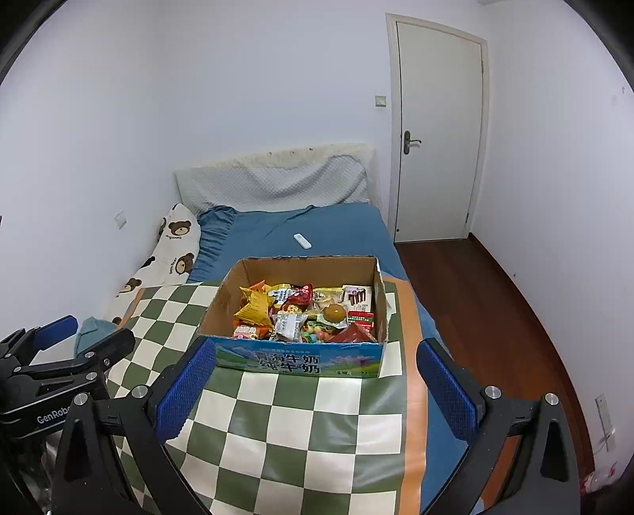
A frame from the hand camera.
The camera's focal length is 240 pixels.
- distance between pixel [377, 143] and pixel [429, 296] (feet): 3.6
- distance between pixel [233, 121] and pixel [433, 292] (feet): 5.7
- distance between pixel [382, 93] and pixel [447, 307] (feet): 4.8
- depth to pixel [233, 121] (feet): 4.4
